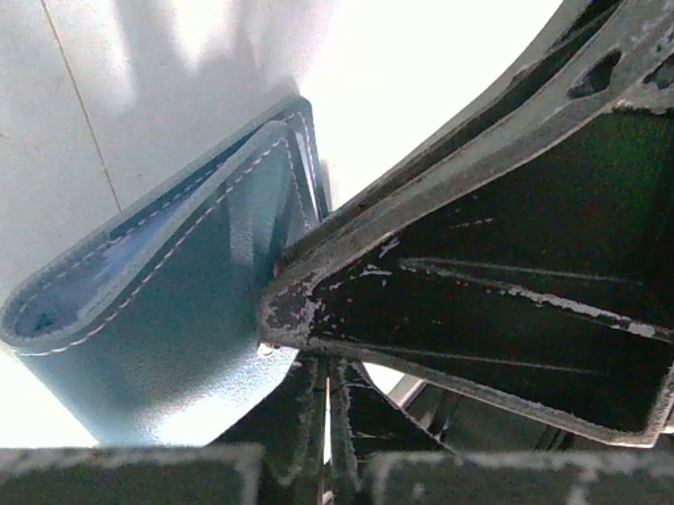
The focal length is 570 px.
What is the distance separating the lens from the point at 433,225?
0.11 metres

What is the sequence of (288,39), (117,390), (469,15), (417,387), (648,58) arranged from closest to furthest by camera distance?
(648,58) < (117,390) < (288,39) < (469,15) < (417,387)

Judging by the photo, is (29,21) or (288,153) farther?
(288,153)

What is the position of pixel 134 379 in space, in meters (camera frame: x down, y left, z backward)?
(0.024, 0.038, -0.107)

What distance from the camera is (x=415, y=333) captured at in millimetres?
117

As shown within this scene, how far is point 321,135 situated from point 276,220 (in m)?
0.04

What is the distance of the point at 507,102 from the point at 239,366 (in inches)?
3.27

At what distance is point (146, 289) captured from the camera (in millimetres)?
100

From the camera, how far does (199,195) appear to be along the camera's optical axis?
0.358 ft

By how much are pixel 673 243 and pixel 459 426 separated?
26.0 cm

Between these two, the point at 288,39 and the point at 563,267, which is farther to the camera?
the point at 288,39

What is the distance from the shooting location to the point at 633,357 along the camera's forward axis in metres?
0.10

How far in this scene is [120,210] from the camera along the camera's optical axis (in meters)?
0.11

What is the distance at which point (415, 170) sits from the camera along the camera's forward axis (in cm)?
12.0

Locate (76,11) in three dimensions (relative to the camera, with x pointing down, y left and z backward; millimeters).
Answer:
(-37, 40, -88)

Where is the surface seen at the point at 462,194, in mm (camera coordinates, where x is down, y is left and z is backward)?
(-10, -22, -99)

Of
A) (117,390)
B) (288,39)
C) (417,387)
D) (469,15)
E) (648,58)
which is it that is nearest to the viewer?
(648,58)

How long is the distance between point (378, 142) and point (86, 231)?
0.10 m

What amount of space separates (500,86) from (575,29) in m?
0.02

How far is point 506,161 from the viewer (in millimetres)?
94

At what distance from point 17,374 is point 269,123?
0.07 m

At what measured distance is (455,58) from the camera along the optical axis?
19.6 centimetres
